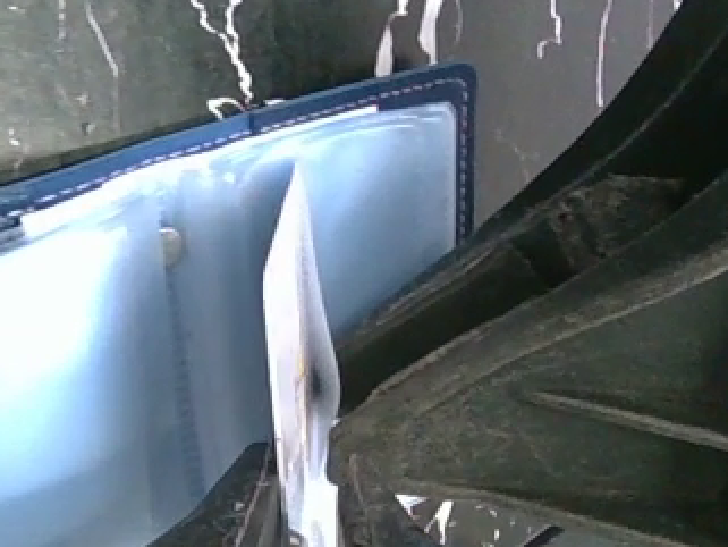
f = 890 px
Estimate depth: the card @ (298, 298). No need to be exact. The depth is 15 cm.
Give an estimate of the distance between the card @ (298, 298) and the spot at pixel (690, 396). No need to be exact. Just about 7 cm.
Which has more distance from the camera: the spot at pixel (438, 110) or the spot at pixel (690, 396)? The spot at pixel (438, 110) is the farther one.
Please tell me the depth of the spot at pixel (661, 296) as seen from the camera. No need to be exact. Looks like 13 cm.
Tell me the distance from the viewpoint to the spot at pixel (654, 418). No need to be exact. It's about 14 cm away.
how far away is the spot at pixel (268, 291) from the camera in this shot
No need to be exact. The depth is 13 cm.
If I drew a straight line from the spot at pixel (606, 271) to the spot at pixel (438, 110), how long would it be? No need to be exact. About 6 cm apart.
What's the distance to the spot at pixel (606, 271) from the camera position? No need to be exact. It's roughly 14 cm from the lens.
